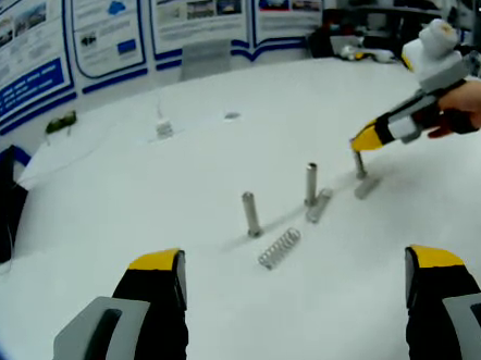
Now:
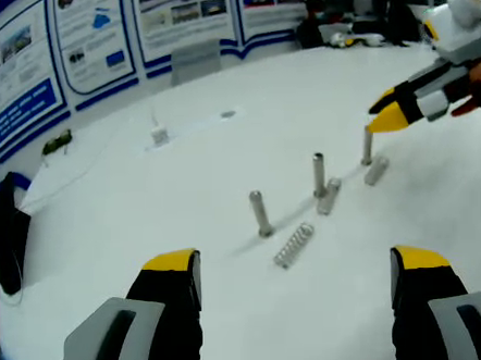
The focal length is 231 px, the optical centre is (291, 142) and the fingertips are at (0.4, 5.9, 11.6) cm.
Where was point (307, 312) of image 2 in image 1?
[287, 312]
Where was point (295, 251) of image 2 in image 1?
[280, 254]
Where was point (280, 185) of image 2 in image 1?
[273, 188]
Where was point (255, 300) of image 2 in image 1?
[238, 296]
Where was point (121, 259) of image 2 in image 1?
[113, 243]
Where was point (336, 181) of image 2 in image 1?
[328, 191]
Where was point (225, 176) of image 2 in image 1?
[222, 175]
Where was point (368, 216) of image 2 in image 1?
[355, 228]
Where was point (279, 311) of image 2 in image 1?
[260, 308]
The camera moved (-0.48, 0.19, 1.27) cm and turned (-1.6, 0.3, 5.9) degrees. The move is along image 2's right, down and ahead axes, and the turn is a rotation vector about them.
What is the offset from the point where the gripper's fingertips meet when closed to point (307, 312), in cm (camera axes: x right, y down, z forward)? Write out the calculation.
In image 1: (287, 312)
Lens distortion: significant, but it mostly cancels in the depth
Without the rotation = (287, 312) rotated by (1.6, -0.3, -5.9) degrees = (303, 302)
Shift in y = 302 - 312 = -10 px
Pixels from centre = 302 - 142 = 160 px
Depth = (focal length · move down - pixels from centre · move ahead) / shift = (231 · 0.19 - 160 · 1.27) / (-10) = (43.89 - 203.2) / (-10) = -159.31 / (-10) = 15.9 cm
Right of the camera ≈ 1.4 cm
Down from the camera ≈ 14.6 cm
Offset = (right, down, depth) - fingertips = (1.4, 14.6, 15.9) - (0.4, 5.9, 11.6) = (1.0, 8.7, 4.3) cm
Would closing now pinch that exact spot? no
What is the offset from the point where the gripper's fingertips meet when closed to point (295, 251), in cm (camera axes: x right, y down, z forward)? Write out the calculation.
In image 1: (280, 254)
Lens distortion: too large to triangulate
Depth ≈ 21.2 cm
Right of the camera ≈ 0.4 cm
Down from the camera ≈ 10.9 cm
Offset = (right, down, depth) - fingertips = (0.4, 10.9, 21.2) - (0.4, 5.9, 11.6) = (0.0, 5.0, 9.6) cm
Would closing now pinch that exact spot? no
